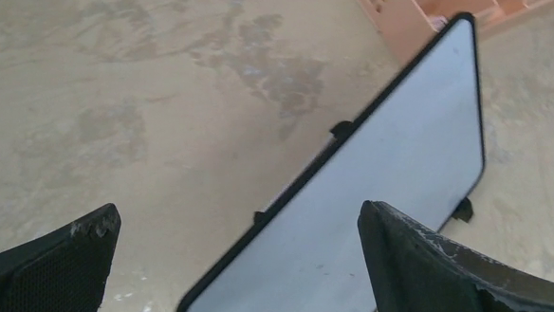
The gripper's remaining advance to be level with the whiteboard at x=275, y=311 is 2.1 centimeters.
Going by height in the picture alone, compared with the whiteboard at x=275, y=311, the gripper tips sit higher.
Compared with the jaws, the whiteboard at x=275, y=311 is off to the right.
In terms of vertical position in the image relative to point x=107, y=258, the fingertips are further up.
